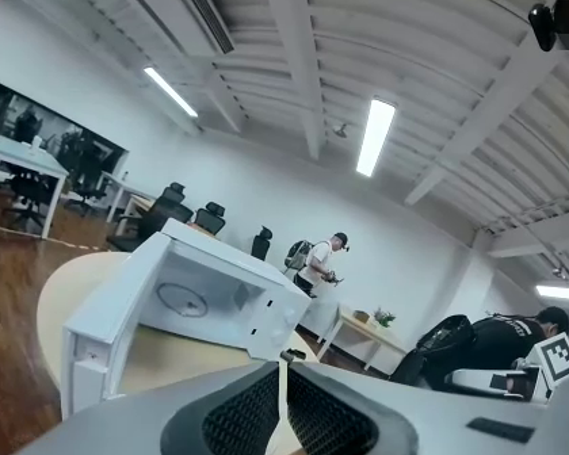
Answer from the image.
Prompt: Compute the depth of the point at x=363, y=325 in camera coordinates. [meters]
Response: 2.10

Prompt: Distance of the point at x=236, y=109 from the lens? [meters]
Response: 3.55

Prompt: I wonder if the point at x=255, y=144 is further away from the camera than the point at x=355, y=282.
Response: yes

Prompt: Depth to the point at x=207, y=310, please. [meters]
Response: 0.62

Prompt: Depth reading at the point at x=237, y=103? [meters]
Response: 3.50

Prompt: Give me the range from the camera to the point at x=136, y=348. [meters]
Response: 0.34

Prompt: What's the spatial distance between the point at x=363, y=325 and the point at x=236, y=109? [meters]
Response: 4.03

